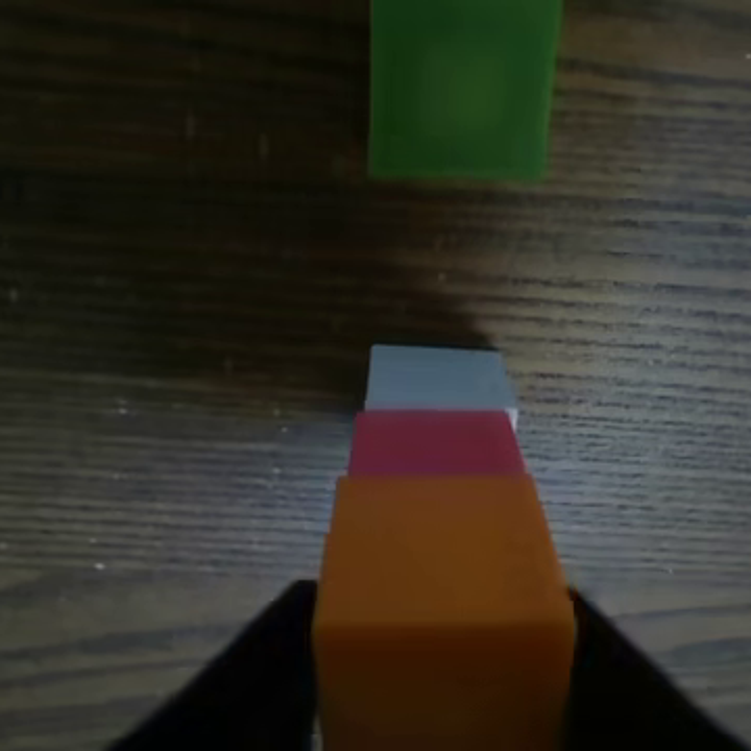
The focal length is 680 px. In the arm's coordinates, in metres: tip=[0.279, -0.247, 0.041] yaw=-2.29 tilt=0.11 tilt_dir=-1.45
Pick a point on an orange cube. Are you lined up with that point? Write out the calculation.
Orange cube: at (443, 608)
Spot straight below the gripper: (415, 453)
Offset right in the image ~ -0.001 m
Offset up in the image ~ 0.022 m (as if seen from straight overhead; perspective puts the point's pixel below the landing spot)
Image right, in the arm's axes = (cos(yaw), sin(yaw)) = (cos(-2.29), sin(-2.29)) = (-0.659, -0.752)
Image up, in the arm's axes = (-sin(yaw), cos(yaw)) = (0.752, -0.659)
Move = offset right * image right + offset up * image up = -0.001 * (-0.659, -0.752) + 0.022 * (0.752, -0.659) = (0.017, -0.014) m
Goal = tip + move = (0.279, -0.247) + (0.017, -0.014) = (0.296, -0.261) m
Length of the move = sqrt(0.017**2 + (-0.014)**2) = 0.022 m
Lined up (within 0.02 m)? 0.022 >= 0.02, so no
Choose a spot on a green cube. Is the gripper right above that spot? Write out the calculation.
Green cube: at (462, 51)
Spot straight below the gripper: (415, 453)
Offset right in the image ~ 0.004 m
Offset up in the image ~ 0.076 m
Image right, in the arm's axes = (cos(yaw), sin(yaw)) = (cos(-2.29), sin(-2.29)) = (-0.659, -0.752)
Image up, in the arm's axes = (-sin(yaw), cos(yaw)) = (0.752, -0.659)
Move = offset right * image right + offset up * image up = 0.004 * (-0.659, -0.752) + 0.076 * (0.752, -0.659) = (0.055, -0.053) m
Goal = tip + move = (0.279, -0.247) + (0.055, -0.053) = (0.334, -0.300) m
Length of the move = sqrt(0.055**2 + (-0.053)**2) = 0.076 m
Lined up (within 0.02 m)? 0.076 >= 0.02, so no
